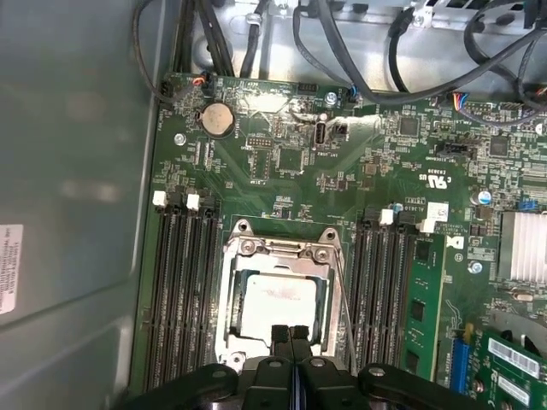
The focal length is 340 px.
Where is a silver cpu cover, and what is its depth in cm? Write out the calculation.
Location: (278, 281)
Edges: (220, 292), (340, 303)
Size in the image = sqrt((340 - 220)**2 + (303 - 292)**2) = 121 px
Physical size ~ 7.5 cm
Distance from the camera = focal length * physical size / size in the image = 340 * 7.5 / 121 = 21.1 cm
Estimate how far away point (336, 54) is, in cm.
17.2
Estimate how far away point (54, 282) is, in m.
0.137
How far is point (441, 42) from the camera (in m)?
0.233
